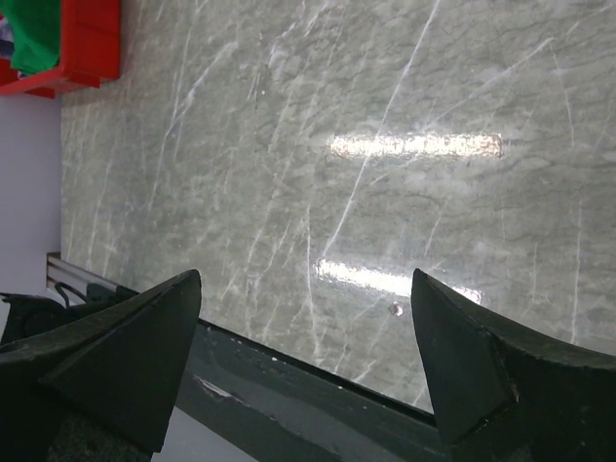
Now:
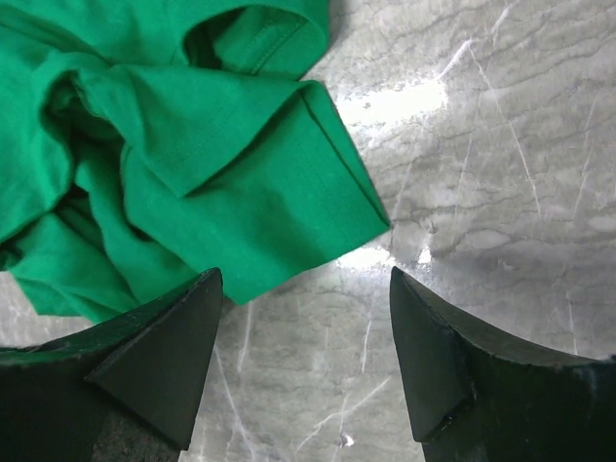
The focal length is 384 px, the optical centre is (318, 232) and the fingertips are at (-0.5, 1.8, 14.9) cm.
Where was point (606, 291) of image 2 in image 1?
[605, 200]
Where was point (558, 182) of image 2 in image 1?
[588, 129]
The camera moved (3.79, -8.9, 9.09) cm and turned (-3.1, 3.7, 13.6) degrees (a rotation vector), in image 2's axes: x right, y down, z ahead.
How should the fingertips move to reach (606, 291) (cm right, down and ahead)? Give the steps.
Same point in image 1: (605, 200)
Lens distortion: small
Corrected for the turn = (605, 200) rotated by (3.1, -3.7, -13.6) degrees = (554, 119)
Parallax in y = 119 - 291 = -172 px
Pixels from centre = 119 - 232 = -113 px
Depth = (focal length * move down - pixels from centre * move ahead) / parallax = (384 * (-8.9) - (-113) * 9.09) / (-172) = (-3417.6 - (-1027.17)) / (-172) = -2390.43 / (-172) = 13.9 cm
Right of the camera: about 10.6 cm
Down from the camera: about 2.2 cm
From the fingertips = (right, down, depth) - fingertips = (10.6, 2.2, 13.9) - (-0.5, 1.8, 14.9) = (11.1, 0.4, -1.0) cm
Between the fingers? no
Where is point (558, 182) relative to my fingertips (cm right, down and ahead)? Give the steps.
Same point in image 1: (588, 129)
Lens distortion: small
Corrected for the turn = (588, 129) rotated by (3.1, -3.7, -13.6) degrees = (525, 54)
Parallax in y = 54 - 182 = -128 px
Pixels from centre = 54 - 232 = -178 px
Depth = (focal length * move down - pixels from centre * move ahead) / parallax = (384 * (-8.9) - (-178) * 9.09) / (-128) = (-3417.6 - (-1618.02)) / (-128) = -1799.58 / (-128) = 14.1 cm
Right of the camera: about 9.0 cm
Down from the camera: about -1.8 cm
From the fingertips = (right, down, depth) - fingertips = (9.0, -1.8, 14.1) - (-0.5, 1.8, 14.9) = (9.5, -3.6, -0.8) cm
Between the fingers? no
